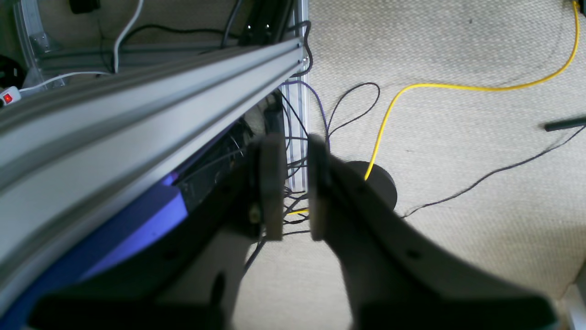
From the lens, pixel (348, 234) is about 7.9 cm away.
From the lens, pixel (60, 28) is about 69.0 cm away.
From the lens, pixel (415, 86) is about 57.9 cm away.
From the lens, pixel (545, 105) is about 53.9 cm away.
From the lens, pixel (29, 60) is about 75.4 cm away.
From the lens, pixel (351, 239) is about 7.7 cm away.
